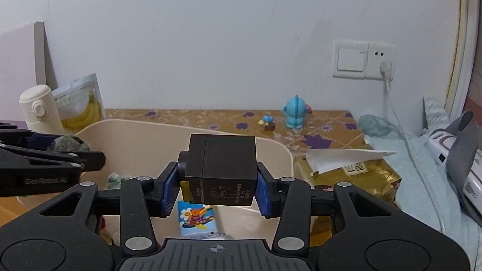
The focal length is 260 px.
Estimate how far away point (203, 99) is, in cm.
63.6
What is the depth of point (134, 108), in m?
0.678
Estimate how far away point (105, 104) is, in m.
0.687
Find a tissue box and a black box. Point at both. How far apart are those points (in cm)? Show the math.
Tissue box: at (196, 218), depth ≈ 30.4 cm
Black box: at (221, 164), depth ≈ 12.0 cm
Difference in the image plane ≈ 11.5 cm
Depth difference = 30.4 - 12.0 = 18.4 cm
Straight-line distance = √(difference in the image plane² + depth difference²) = √(11.5² + 18.4²) = 21.7 cm
